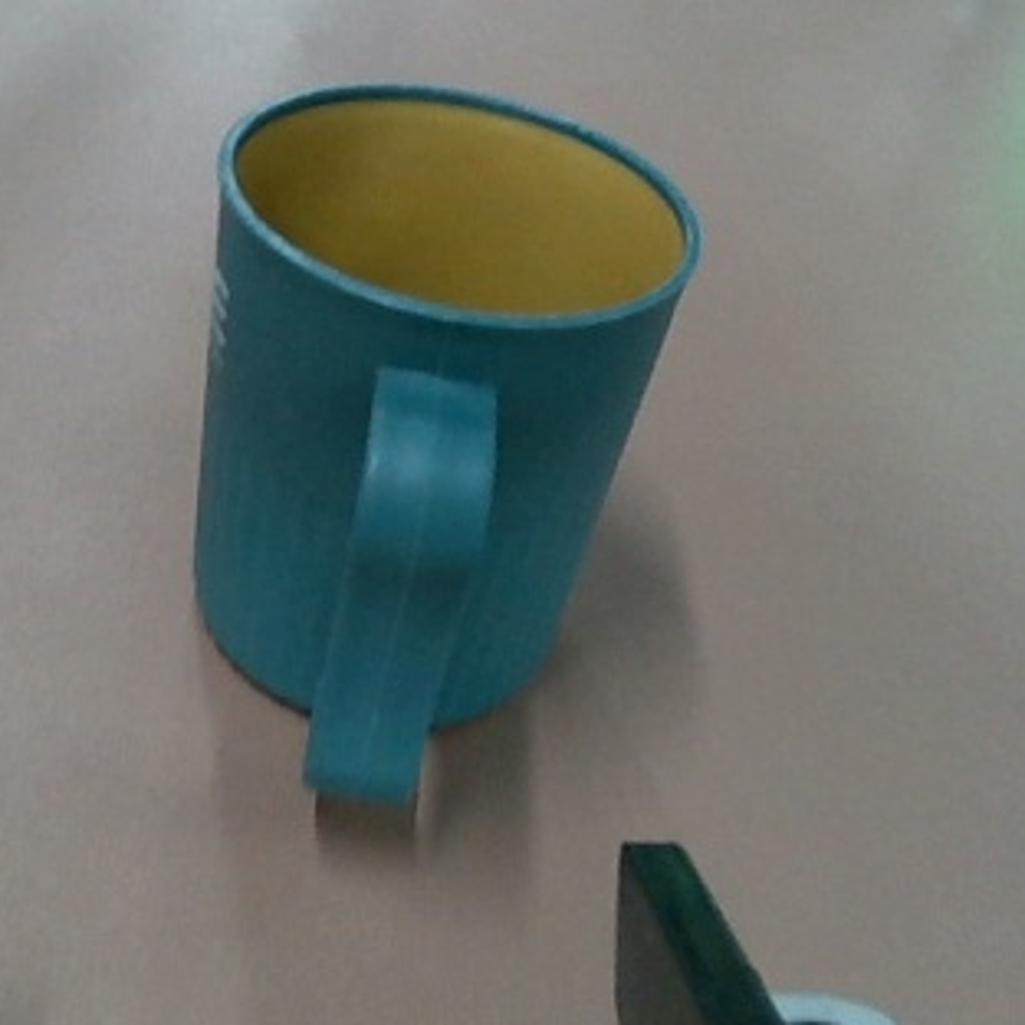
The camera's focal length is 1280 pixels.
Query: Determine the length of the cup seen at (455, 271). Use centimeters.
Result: ~12.0 cm.
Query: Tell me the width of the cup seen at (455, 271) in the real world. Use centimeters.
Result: ~7.1 cm.
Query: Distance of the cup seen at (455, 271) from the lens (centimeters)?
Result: ~25.5 cm.
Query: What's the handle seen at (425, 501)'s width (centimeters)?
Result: ~1.7 cm.
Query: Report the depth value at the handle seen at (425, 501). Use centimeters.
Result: ~17.1 cm.
